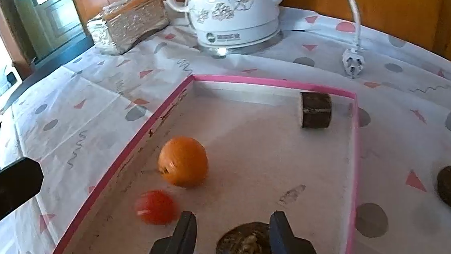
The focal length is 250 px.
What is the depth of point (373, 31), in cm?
31.2
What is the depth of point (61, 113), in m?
0.347
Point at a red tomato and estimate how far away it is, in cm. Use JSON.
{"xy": [156, 207], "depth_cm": 17.3}
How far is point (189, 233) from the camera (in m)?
0.101
